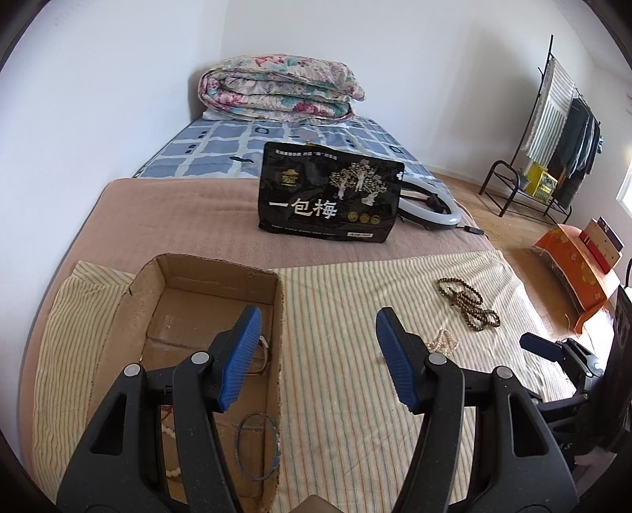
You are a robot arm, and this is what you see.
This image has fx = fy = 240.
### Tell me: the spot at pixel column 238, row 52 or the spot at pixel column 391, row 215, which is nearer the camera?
The spot at pixel column 391, row 215.

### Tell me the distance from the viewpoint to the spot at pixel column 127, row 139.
Roughly 454 mm.

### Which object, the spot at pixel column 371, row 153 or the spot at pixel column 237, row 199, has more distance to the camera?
The spot at pixel column 371, row 153.

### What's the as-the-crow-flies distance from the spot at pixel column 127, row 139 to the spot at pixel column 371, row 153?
Roughly 826 mm.

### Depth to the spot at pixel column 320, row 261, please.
Roughly 381 mm.

